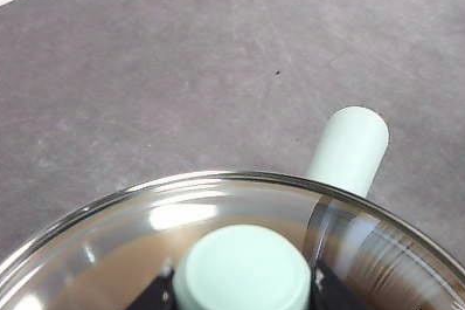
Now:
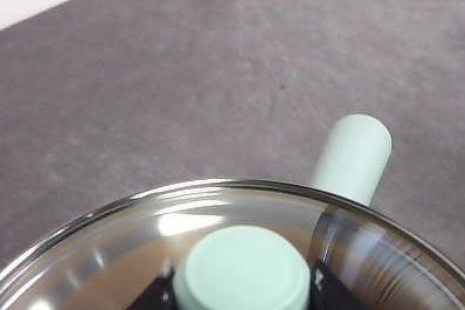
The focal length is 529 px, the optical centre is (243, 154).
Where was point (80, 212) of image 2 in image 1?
[74, 203]
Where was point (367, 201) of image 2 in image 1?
[364, 192]
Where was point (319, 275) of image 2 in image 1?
on the gripper
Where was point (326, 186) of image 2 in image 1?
[323, 177]
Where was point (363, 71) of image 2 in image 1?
[360, 56]
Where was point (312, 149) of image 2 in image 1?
[307, 136]
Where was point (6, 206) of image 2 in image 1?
out of view
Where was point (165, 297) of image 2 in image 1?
on the gripper
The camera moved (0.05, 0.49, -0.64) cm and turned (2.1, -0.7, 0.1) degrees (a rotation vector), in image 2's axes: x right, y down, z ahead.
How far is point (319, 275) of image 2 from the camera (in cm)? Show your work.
Match in image 1: it moves with the camera, so can't triangulate
Estimated depth: about 11.1 cm
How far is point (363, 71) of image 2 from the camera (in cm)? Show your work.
Match in image 1: (360, 56)
Lens distortion: small
Without the rotation = (360, 56) rotated by (-2.1, 0.7, -0.1) degrees = (366, 75)
Shift in y = 75 - 71 = 4 px, too small to triangulate
Estimated depth: about 51.6 cm
